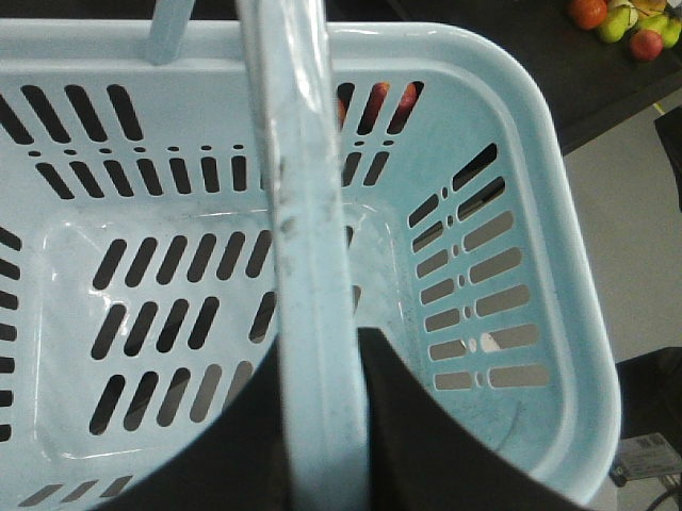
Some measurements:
Input: How far is the surface at (230,375) from the surface at (433,55)? Roughly is fine. Spell it out.
Output: Twenty-one centimetres.
Input: How far into the scene is the surface at (86,225), counting from the camera? Roughly is fine. Spell it out.
Output: Thirty-three centimetres.
Input: camera to the surface at (216,446) distance pls
Roughly is fine. Spell it out.
Output: Seven centimetres.
